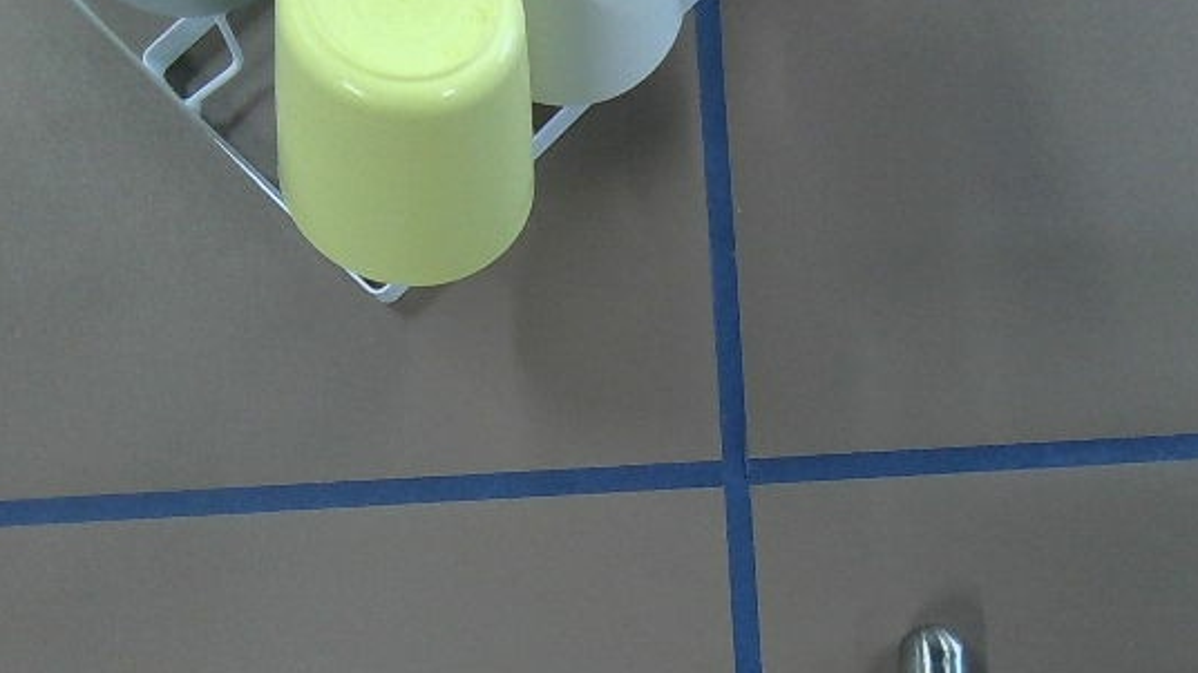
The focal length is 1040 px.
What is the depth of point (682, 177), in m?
0.40
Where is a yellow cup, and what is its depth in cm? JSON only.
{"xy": [401, 50], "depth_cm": 24.0}
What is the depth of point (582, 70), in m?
0.30
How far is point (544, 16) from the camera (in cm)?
27.9
